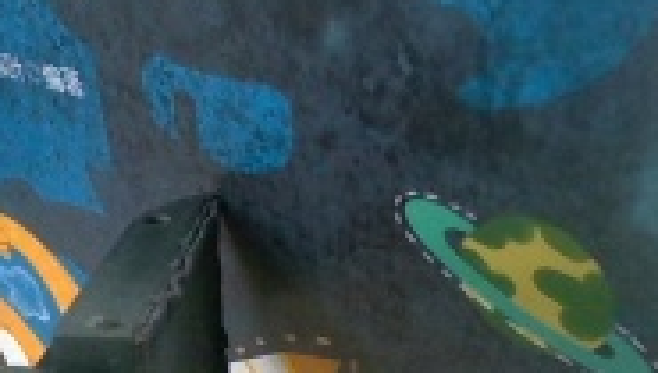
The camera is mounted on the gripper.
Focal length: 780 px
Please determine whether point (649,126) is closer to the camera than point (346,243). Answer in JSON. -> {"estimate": true}
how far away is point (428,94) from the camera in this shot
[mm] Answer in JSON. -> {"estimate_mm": 75}
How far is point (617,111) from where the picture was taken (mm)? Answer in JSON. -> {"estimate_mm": 66}
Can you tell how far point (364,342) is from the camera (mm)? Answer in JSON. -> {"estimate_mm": 94}
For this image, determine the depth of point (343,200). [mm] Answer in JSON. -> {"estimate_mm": 87}
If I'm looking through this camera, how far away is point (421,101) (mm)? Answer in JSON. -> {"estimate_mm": 76}
